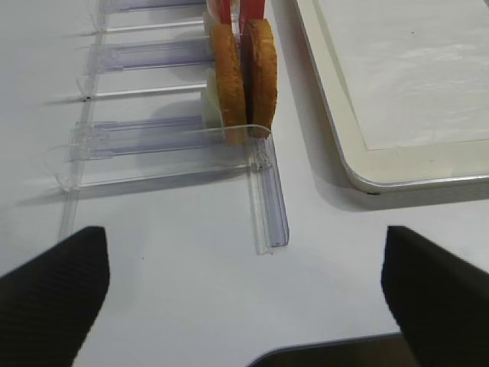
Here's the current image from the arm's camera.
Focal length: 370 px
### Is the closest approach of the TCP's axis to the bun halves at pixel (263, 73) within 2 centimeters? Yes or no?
No

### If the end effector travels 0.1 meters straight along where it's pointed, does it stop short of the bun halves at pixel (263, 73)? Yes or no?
Yes

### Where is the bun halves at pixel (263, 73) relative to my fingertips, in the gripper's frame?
1.4 centimeters to the right; 3.4 centimeters up; 17.1 centimeters forward

